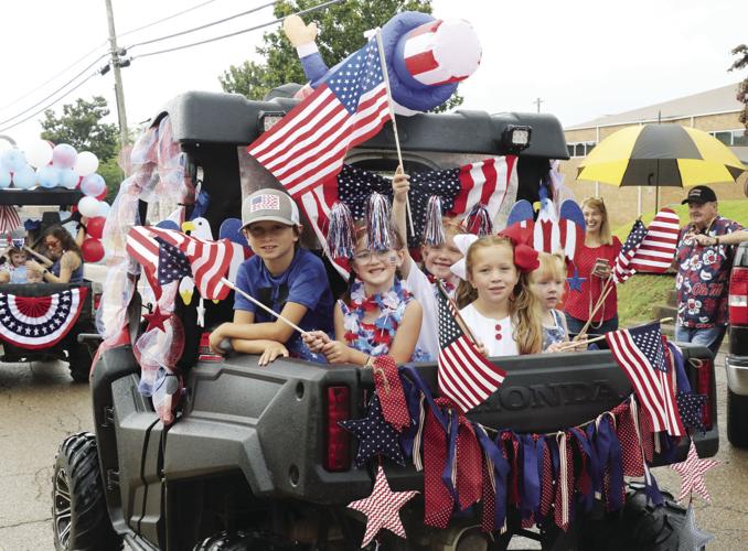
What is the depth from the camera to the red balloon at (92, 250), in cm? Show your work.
Edge pixels: (92, 238), (92, 263)
Actual size parallel to the image plane ≈ 31.0 cm
Size in pixels = 263 − 238 = 25 px
Focal length ≈ 880 px
Distance = focal length × actual size ÷ size in pixels = 880 × 31.0 ÷ 25 = 1091.2 cm
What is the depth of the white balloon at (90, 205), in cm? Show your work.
Edge pixels: (77, 206), (100, 206)
Actual size parallel to the image plane ≈ 27.1 cm
Size in pixels = 100 − 77 = 23 px
Distance = focal length × actual size ÷ size in pixels = 880 × 27.1 ÷ 23 = 1036.9 cm
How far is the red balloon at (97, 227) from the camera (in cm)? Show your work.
Edge pixels: (97, 216), (97, 238)
Actual size parallel to the image plane ≈ 27.8 cm
Size in pixels = 238 − 216 = 22 px
Distance = focal length × actual size ÷ size in pixels = 880 × 27.8 ÷ 22 = 1112.0 cm
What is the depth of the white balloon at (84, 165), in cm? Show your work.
Edge pixels: (74, 164), (99, 164)
Actual size parallel to the image plane ≈ 30.3 cm
Size in pixels = 99 − 74 = 25 px
Distance = focal length × actual size ÷ size in pixels = 880 × 30.3 ÷ 25 = 1066.6 cm
